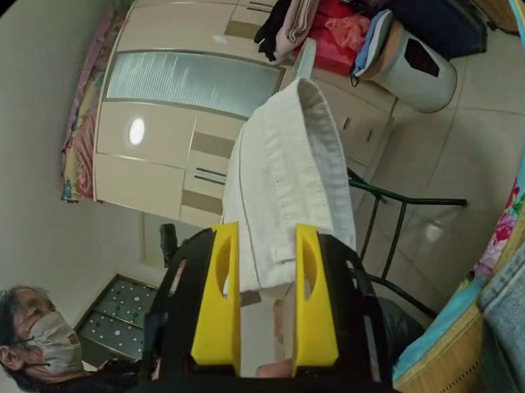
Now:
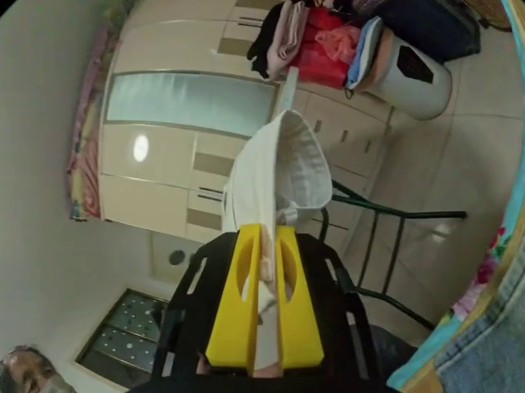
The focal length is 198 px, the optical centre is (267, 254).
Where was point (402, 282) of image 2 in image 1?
[401, 268]
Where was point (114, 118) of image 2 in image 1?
[114, 96]
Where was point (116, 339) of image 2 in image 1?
[104, 325]
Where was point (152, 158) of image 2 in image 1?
[150, 138]
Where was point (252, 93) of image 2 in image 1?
[256, 76]
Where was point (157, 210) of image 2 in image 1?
[152, 190]
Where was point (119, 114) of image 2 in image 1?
[119, 92]
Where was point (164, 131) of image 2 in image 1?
[164, 109]
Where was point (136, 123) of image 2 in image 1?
[135, 101]
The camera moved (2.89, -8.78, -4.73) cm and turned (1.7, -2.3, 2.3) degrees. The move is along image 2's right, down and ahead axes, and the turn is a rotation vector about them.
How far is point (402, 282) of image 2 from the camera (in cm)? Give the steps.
Match in image 1: (401, 268)
Lens distortion: too large to triangulate
Depth ≈ 120.4 cm
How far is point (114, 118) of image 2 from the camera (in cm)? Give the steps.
Match in image 1: (114, 96)
Lens distortion: too large to triangulate
Depth ≈ 144.0 cm
